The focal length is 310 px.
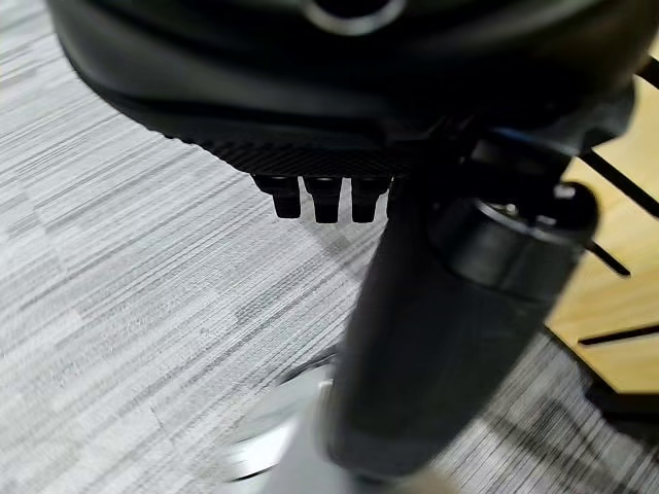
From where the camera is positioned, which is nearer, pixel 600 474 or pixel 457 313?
pixel 457 313

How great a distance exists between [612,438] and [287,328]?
596mm

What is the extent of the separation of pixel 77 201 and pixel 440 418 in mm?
894

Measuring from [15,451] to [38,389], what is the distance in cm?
10.0

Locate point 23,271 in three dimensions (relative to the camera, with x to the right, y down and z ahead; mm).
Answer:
(-652, 24, 632)

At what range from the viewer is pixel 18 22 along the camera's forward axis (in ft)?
3.128

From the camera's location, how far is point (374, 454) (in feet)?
0.255

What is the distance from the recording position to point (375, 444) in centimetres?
7.6

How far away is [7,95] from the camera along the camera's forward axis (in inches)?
32.59

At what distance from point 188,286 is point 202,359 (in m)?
0.147

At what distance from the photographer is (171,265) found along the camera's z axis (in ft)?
2.096

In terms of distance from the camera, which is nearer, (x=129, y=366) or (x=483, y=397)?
(x=483, y=397)

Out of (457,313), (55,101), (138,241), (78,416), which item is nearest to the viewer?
(457,313)

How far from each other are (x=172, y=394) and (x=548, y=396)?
26.00 inches

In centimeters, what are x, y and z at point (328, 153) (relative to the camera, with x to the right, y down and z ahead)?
(-0.3, -2.3, 6.8)

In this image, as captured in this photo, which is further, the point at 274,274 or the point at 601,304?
the point at 274,274

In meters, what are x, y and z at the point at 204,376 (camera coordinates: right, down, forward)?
(-0.248, 0.208, 0.558)

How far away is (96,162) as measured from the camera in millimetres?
738

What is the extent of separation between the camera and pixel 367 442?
76 millimetres

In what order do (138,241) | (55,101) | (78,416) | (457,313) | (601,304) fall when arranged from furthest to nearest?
(55,101)
(138,241)
(78,416)
(601,304)
(457,313)

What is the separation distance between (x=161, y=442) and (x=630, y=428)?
790 mm

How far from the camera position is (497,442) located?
52.7 cm

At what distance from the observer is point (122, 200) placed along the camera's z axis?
0.698m
